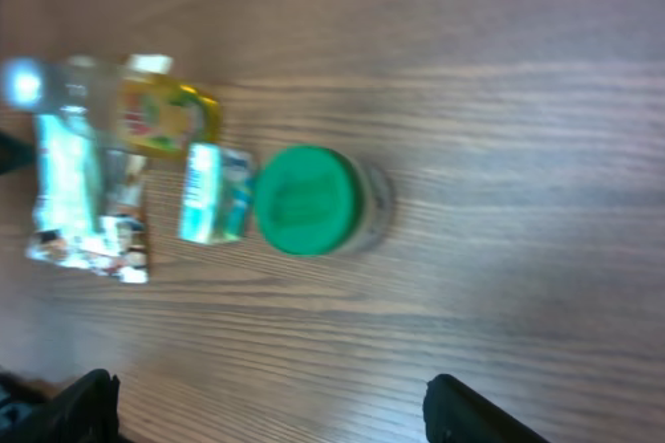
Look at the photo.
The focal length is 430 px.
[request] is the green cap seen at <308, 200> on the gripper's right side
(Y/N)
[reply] Y
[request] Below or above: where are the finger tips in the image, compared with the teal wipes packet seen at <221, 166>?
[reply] below
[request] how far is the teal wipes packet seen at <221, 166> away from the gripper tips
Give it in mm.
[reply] 251 mm
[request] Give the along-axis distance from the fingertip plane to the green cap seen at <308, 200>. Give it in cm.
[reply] 16.4 cm
